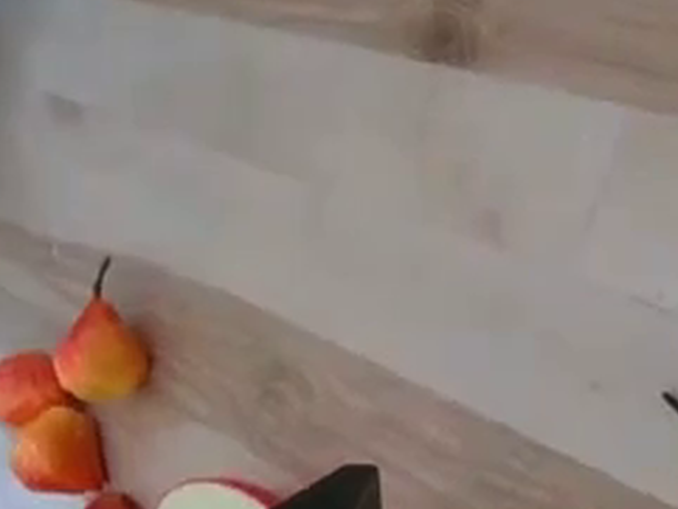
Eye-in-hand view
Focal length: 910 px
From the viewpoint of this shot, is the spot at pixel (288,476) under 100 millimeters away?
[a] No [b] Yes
a
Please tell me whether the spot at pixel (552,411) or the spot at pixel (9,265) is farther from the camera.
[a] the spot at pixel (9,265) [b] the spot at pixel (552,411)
a
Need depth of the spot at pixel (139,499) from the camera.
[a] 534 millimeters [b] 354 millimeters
b
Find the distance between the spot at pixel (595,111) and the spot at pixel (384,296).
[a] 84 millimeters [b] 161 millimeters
a
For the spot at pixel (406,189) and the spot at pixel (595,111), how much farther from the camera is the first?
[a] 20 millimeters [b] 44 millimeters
b
